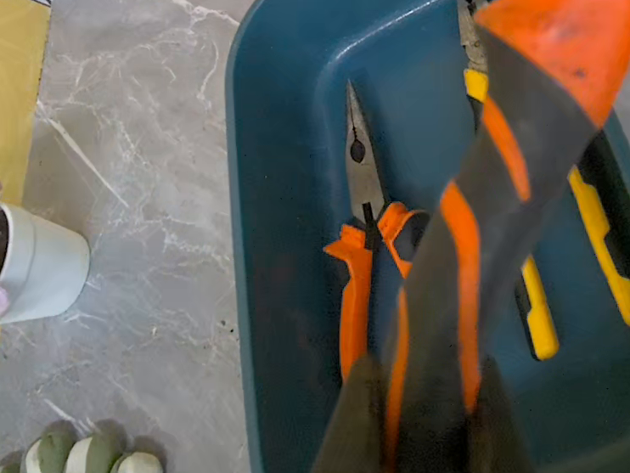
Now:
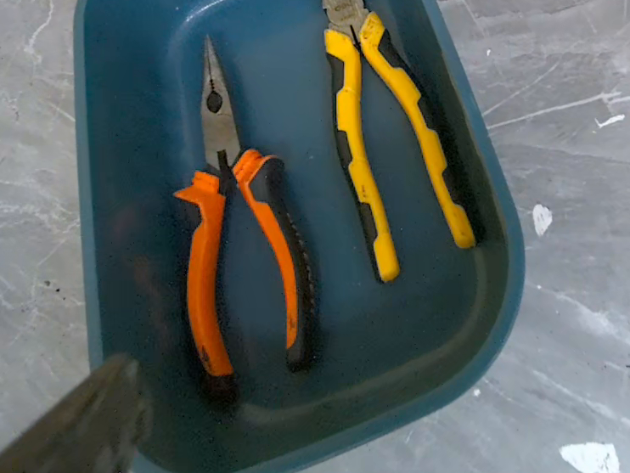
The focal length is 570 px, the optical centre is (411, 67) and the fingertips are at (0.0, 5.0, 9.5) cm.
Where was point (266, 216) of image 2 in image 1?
[412, 276]
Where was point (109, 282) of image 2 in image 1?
[263, 335]
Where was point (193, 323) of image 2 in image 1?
[346, 384]
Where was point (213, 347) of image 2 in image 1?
[367, 412]
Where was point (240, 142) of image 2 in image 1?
[384, 194]
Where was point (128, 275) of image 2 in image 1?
[286, 328]
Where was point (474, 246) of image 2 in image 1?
out of view
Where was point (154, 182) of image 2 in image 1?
[305, 233]
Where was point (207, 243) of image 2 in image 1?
[356, 301]
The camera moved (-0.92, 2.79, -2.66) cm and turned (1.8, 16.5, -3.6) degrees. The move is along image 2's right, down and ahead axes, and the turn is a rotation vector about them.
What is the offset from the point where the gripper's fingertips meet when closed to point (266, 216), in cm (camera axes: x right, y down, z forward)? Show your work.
In image 1: (412, 276)
Lens distortion: small
Corrected for the turn = (412, 276) rotated by (-1.8, -16.5, 3.6) degrees = (227, 301)
Parallax in y = 301 - 216 = 85 px
Pixels from centre = 301 - 67 = 234 px
Depth = (focal length · move down - pixels from centre · move ahead) / parallax = (570 · 2.79 - 234 · (-2.66)) / 85 = (1590.3 - (-622.44)) / 85 = 2212.74 / 85 = 26.0 cm
Right of the camera ≈ -6.6 cm
Down from the camera ≈ 6.4 cm
Offset = (right, down, depth) - fingertips = (-6.6, 6.4, 26.0) - (0.0, 5.0, 9.5) = (-6.6, 1.4, 16.5) cm
Between the fingers? no
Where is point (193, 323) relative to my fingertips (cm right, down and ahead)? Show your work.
In image 1: (346, 384)
Lens distortion: small
Corrected for the turn = (346, 384) rotated by (-1.8, -16.5, 3.6) degrees = (142, 426)
Parallax in y = 426 - 323 = 103 px
Pixels from centre = 426 - 67 = 359 px
Depth = (focal length · move down - pixels from centre · move ahead) / parallax = (570 · 2.79 - 359 · (-2.66)) / 103 = (1590.3 - (-954.94)) / 103 = 2545.24 / 103 = 24.7 cm
Right of the camera ≈ -9.5 cm
Down from the camera ≈ 10.4 cm
Offset = (right, down, depth) - fingertips = (-9.5, 10.4, 24.7) - (0.0, 5.0, 9.5) = (-9.5, 5.4, 15.2) cm
Between the fingers? no
